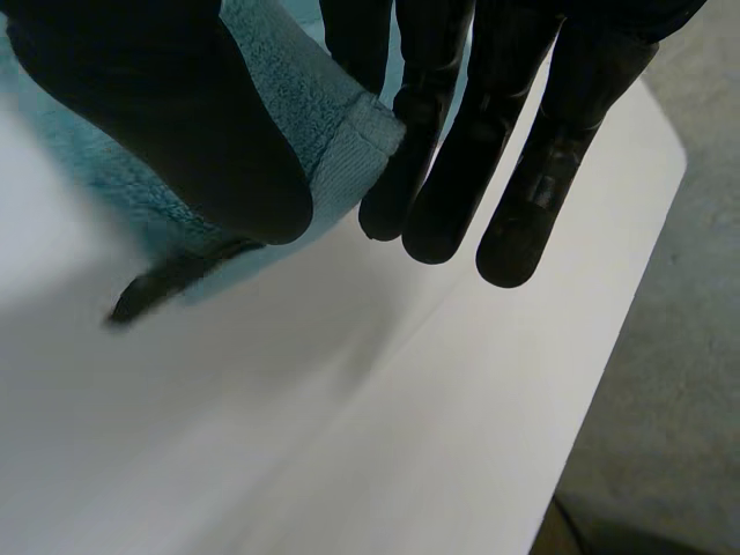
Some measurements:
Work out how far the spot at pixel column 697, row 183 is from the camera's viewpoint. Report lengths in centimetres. ~62.5 centimetres.
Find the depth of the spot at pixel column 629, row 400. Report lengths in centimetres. ~88.5 centimetres.
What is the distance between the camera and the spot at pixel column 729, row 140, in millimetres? ~579 millimetres.
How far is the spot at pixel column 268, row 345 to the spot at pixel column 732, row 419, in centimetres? ~91.2 centimetres.
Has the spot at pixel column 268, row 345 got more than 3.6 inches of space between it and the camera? Yes.
